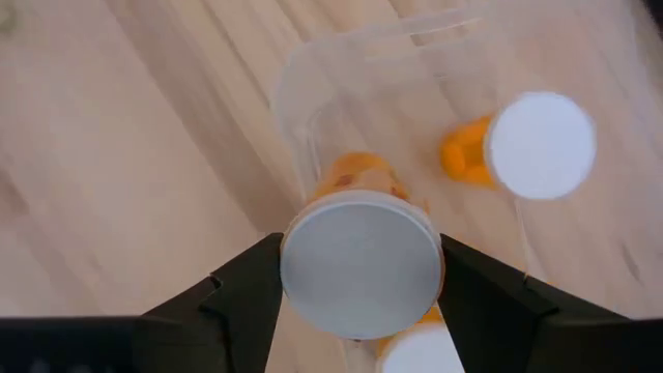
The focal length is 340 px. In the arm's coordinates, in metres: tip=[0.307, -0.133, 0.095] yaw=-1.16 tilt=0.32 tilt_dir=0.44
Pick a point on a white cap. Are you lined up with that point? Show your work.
White cap: at (363, 267)
Spot straight below the gripper: (361, 245)
Gap right in the image ≈ -0.002 m
Gap up in the image ≈ -0.001 m
Image right, in the arm's axes = (cos(yaw), sin(yaw)) = (cos(-1.16), sin(-1.16)) = (0.399, -0.917)
Image up, in the arm's axes = (-sin(yaw), cos(yaw)) = (0.917, 0.399)
Move = gap right × image right + gap up × image up = -0.002 × (0.399, -0.917) + (-0.001) × (0.917, 0.399) = (-0.002, 0.001) m
Goal = tip + move = (0.307, -0.133) + (-0.002, 0.001) = (0.305, -0.132) m
Distance to move = √((-0.002)² + 0.001²) = 0.002 m
Lined up (within 0.02 m)? 0.002 < 0.02, so yes
